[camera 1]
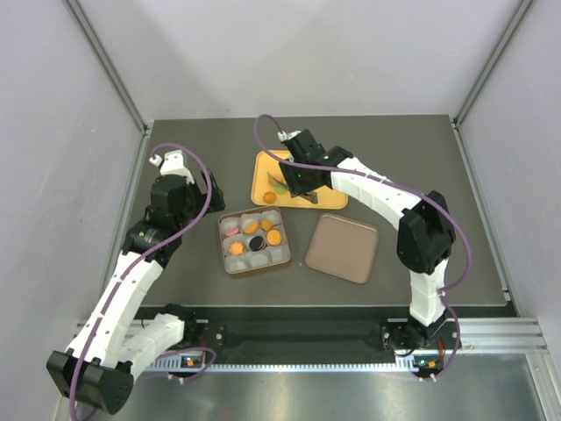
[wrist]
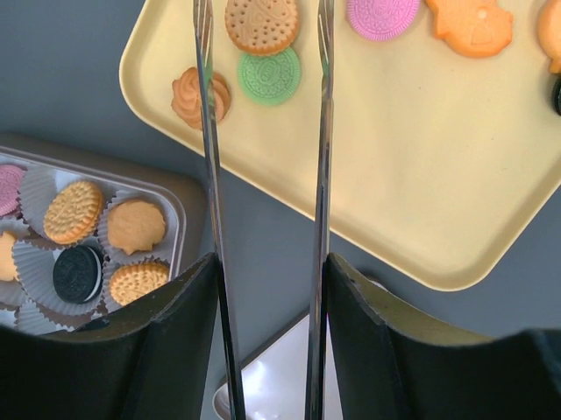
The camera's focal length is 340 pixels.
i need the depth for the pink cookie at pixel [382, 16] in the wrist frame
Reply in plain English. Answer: 21.8 centimeters, roughly.
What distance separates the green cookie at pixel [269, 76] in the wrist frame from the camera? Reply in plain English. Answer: That's 23.6 centimeters.
